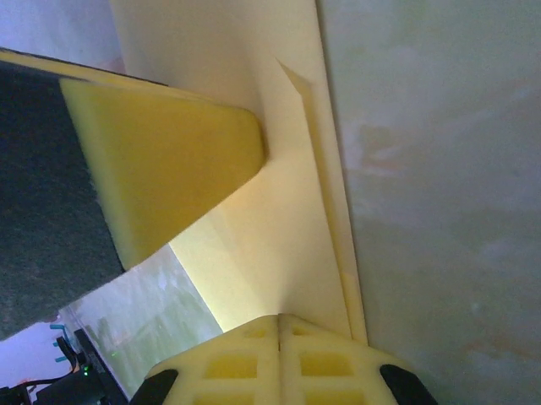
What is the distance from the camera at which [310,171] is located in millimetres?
73

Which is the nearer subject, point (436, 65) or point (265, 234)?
point (436, 65)

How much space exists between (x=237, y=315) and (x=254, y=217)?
41mm

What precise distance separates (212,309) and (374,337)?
0.073 meters

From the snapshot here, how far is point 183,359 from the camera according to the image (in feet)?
0.223

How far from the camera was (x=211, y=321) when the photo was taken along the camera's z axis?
0.132 m

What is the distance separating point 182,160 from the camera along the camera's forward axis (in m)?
0.065

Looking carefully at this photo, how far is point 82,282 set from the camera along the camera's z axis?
0.058 m

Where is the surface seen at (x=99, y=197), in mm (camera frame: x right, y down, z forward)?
(-30, -1, 56)

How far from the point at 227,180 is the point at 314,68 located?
0.030 metres

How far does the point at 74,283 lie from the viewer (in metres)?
0.058

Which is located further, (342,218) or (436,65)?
(342,218)

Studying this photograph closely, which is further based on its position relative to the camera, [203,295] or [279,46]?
[203,295]

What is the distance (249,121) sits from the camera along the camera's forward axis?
0.251 ft

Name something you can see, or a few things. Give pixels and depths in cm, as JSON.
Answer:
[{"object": "paper", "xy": [270, 229], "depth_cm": 8.8}]

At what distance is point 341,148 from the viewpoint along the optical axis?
2.58 inches

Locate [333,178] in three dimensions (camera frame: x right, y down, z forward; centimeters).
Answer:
(1.3, -0.5, 6.9)
